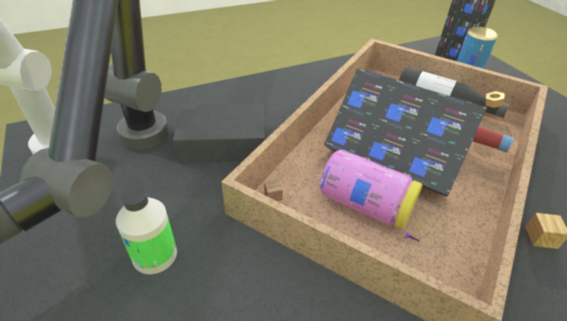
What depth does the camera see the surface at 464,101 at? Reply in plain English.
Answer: The surface at 464,101 is at a depth of 62.9 cm.
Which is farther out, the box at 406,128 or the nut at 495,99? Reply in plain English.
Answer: In this photo, of the box at 406,128 and the nut at 495,99, the more distant one is the nut.
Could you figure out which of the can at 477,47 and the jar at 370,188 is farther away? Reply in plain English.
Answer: Looking at the can at 477,47 and the jar at 370,188, the one further back is the can.
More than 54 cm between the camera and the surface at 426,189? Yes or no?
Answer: Yes
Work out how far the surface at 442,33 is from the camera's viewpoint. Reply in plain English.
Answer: The surface at 442,33 has a depth from the camera of 99.6 cm.
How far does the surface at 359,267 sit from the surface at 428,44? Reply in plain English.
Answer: The vector from the surface at 428,44 to the surface at 359,267 has a length of 83.2 cm.
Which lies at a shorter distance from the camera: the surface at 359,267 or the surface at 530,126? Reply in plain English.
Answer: Looking at the surface at 359,267 and the surface at 530,126, the camera sits closer to the surface at 359,267.
